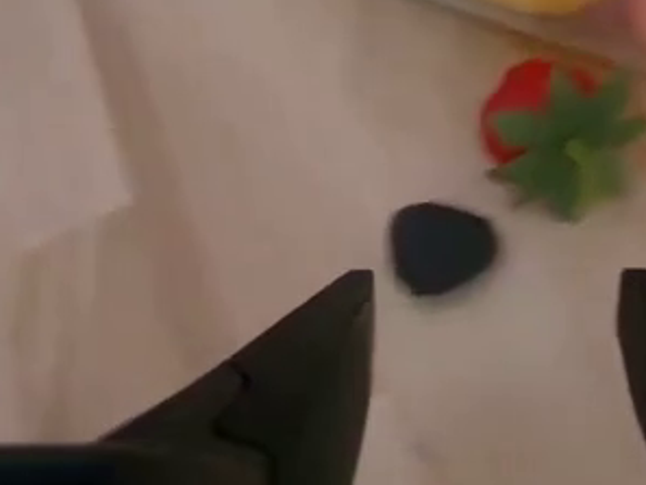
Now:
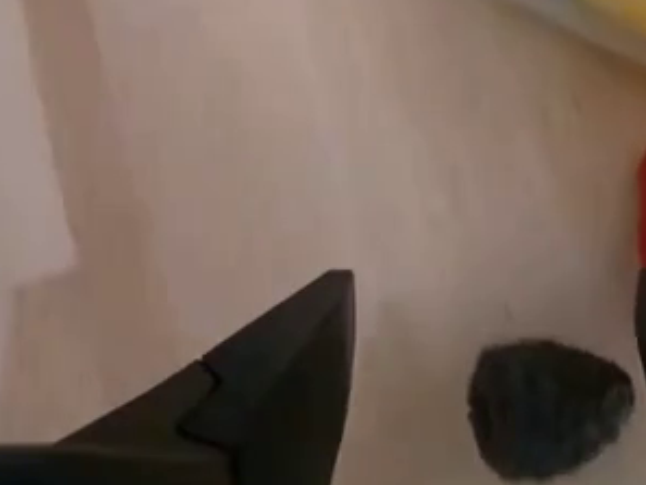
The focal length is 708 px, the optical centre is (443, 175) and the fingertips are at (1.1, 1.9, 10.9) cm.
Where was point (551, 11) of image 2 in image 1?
out of view
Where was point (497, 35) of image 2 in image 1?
[406, 17]
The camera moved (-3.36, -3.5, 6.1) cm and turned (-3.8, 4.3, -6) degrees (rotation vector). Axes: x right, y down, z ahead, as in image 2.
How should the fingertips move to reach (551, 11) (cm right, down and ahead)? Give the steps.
Match in image 1: out of view, so can't triangulate
Depth ~ 14.5 cm
Right of the camera = (x - centre x) * depth / focal length = (551 - 443) * 14.5 / 708 = 2.2 cm
Down from the camera = (y - centre y) * depth / focal length = (11 - 175) * 14.5 / 708 = -3.4 cm
Offset = (right, down, depth) - fingertips = (2.2, -3.4, 14.5) - (1.1, 1.9, 10.9) = (1.1, -5.3, 3.6) cm
Is that point where the fingertips would close? no
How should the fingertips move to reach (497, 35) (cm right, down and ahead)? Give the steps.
Match in image 1: (406, 17)
Lens distortion: small
Corrected for the turn = (406, 17) rotated by (3.8, -4.3, 6) degrees = (371, -40)
Shift in x = 371 - 497 = -126 px
Pixels from centre = 371 - 443 = -72 px
Depth = (focal length * move right - pixels from centre * move ahead) / shift = (708 * (-3.36) - (-72) * 6.1) / (-126) = (-2378.88 - (-439.2)) / (-126) = -1939.68 / (-126) = 15.4 cm
Right of the camera = (x - centre x) * depth / focal length = (497 - 443) * 15.4 / 708 = 1.2 cm
Down from the camera = (y - centre y) * depth / focal length = (35 - 175) * 15.4 / 708 = -3.0 cm
Offset = (right, down, depth) - fingertips = (1.2, -3.0, 15.4) - (1.1, 1.9, 10.9) = (0.1, -4.9, 4.5) cm
Is that point where the fingertips would close? no
